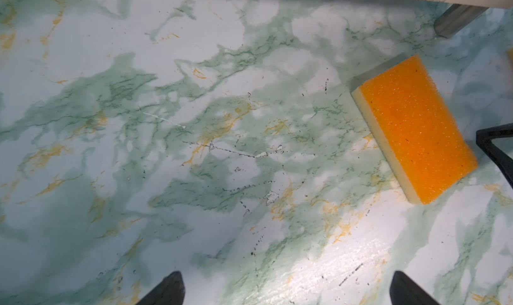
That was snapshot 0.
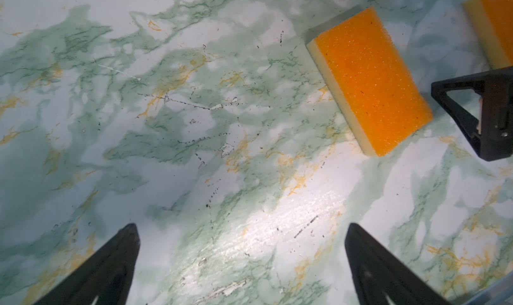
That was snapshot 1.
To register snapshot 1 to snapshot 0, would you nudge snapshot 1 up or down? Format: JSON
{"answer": "down"}
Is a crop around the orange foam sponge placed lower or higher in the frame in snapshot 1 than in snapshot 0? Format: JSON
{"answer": "higher"}
